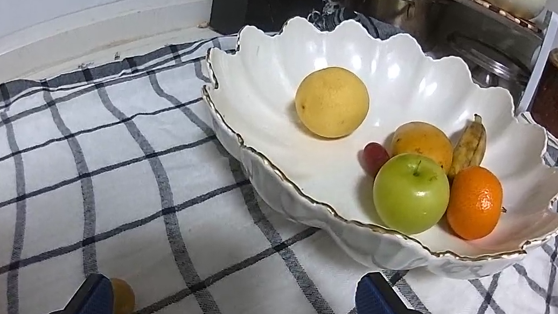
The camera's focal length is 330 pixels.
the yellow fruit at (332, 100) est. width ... 5.4 centimeters
